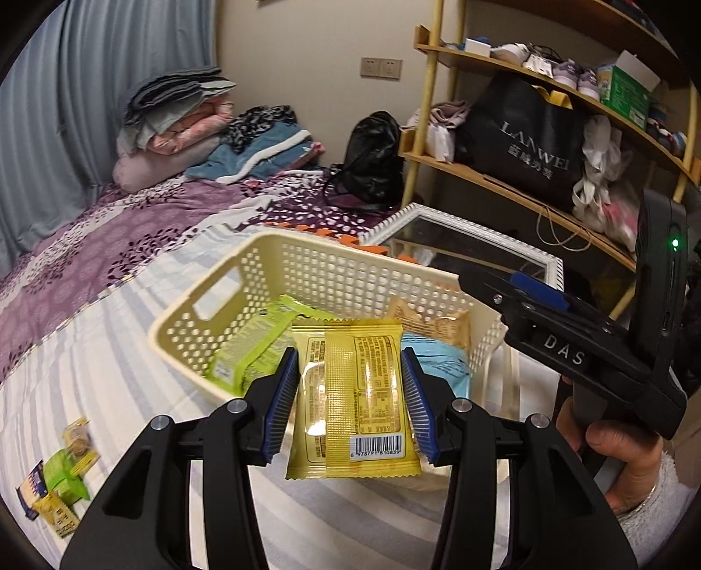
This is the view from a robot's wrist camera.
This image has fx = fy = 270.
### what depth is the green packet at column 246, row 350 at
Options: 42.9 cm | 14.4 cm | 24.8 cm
24.8 cm

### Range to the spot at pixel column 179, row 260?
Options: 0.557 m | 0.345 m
0.557 m

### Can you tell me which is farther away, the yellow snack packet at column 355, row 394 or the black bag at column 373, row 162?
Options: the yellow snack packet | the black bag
the black bag

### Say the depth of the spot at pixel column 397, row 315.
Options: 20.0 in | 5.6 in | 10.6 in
10.6 in

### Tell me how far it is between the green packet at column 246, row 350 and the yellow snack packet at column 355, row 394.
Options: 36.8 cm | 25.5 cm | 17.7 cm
17.7 cm

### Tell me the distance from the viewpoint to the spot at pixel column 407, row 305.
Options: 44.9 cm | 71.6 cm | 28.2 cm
28.2 cm

